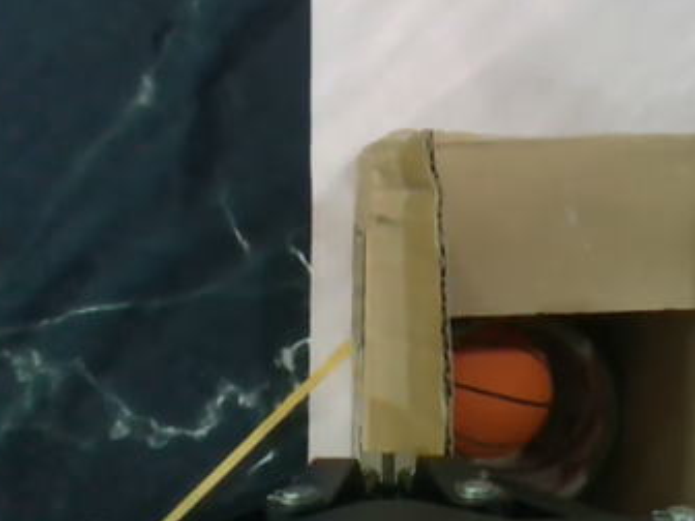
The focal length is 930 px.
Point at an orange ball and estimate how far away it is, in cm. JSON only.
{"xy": [503, 375], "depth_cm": 38.5}
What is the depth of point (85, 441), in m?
0.431
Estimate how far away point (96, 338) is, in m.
0.430
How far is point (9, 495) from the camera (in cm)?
42.8
